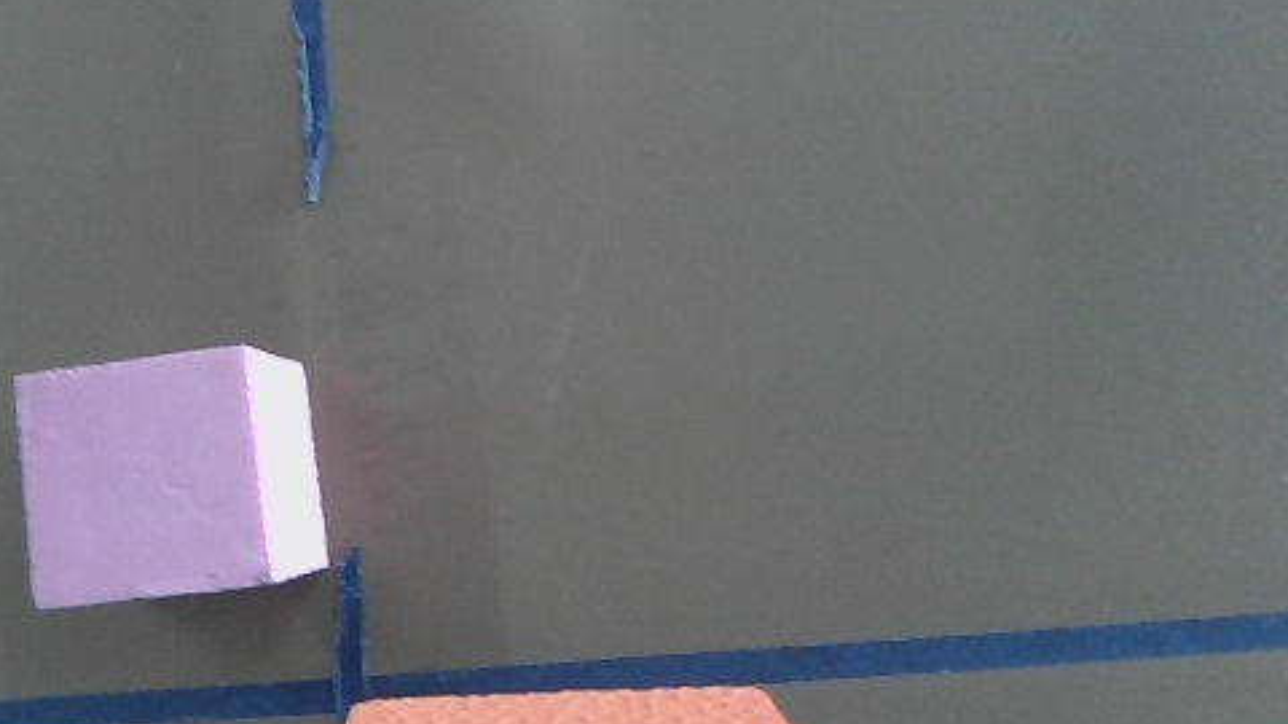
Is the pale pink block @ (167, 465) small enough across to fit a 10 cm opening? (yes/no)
yes
